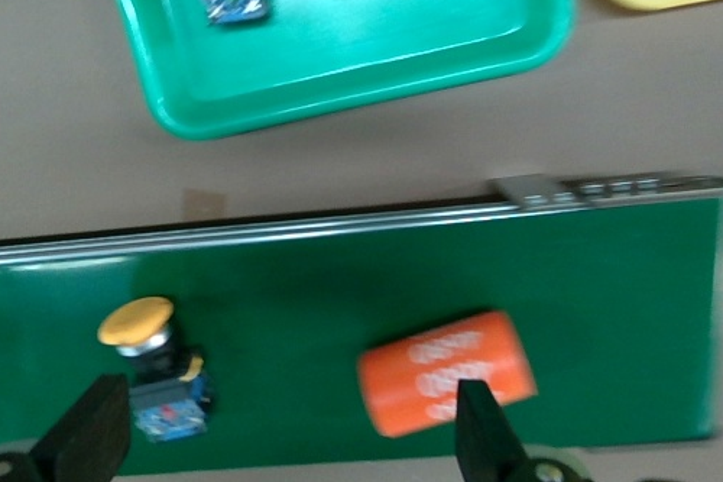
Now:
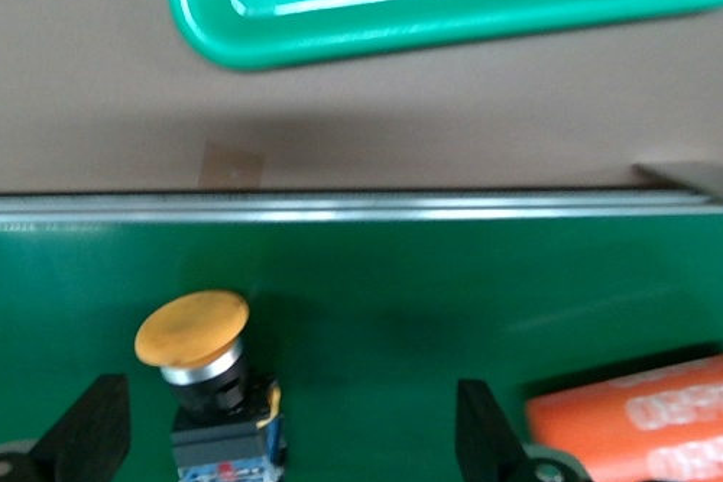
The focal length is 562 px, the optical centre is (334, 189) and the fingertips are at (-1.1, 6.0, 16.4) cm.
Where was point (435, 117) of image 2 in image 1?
[344, 159]
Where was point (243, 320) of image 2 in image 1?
[169, 313]
